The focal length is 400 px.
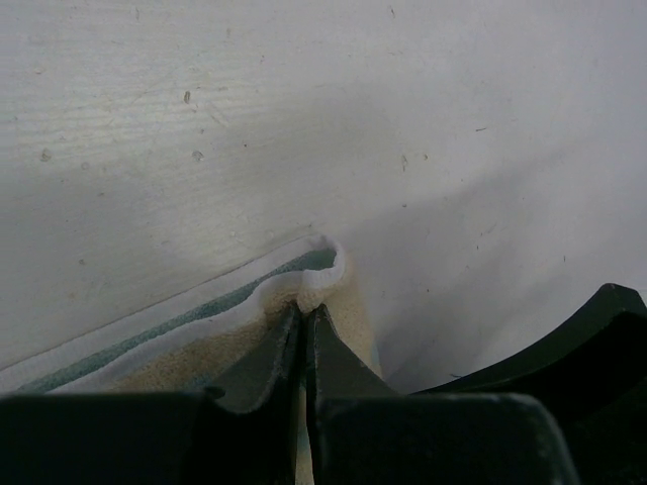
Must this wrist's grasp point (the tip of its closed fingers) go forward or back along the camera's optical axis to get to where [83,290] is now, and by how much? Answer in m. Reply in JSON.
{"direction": "back", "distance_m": 0.032}

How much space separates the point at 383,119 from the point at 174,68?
0.295 feet

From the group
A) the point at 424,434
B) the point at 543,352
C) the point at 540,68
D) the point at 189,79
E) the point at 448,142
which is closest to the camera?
the point at 424,434

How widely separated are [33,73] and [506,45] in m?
0.227

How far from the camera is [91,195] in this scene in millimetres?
114

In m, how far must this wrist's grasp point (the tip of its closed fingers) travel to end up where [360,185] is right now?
0.060

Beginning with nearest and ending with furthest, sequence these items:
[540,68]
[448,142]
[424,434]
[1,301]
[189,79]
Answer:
[424,434] < [1,301] < [189,79] < [448,142] < [540,68]

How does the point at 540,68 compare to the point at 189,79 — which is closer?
the point at 189,79

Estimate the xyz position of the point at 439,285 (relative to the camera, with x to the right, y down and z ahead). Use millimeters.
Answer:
(59, 21, 212)

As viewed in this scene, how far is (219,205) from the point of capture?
0.137 m

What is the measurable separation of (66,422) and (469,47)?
0.229 m

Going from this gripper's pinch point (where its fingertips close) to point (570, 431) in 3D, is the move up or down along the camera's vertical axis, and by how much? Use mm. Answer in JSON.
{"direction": "down", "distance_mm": 32}

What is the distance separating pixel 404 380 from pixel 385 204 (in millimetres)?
93

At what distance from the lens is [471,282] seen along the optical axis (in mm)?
229

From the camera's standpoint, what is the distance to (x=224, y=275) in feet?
0.462

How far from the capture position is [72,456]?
30mm

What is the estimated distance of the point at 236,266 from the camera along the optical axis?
14.3 cm

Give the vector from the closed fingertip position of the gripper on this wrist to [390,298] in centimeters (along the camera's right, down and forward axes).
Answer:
(3.8, 0.1, 4.3)

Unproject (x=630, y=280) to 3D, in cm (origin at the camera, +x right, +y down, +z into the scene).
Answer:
(29.6, 3.4, 38.4)

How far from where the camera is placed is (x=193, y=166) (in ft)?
0.428

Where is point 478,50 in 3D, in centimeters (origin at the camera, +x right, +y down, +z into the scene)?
(7.9, -10.5, 20.8)

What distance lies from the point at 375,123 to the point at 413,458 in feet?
0.525

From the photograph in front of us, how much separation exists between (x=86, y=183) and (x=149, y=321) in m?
0.047

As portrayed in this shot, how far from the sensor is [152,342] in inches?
5.01

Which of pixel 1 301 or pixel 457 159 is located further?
pixel 457 159

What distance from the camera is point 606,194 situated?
32.7 cm

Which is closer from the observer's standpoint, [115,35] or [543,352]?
[115,35]
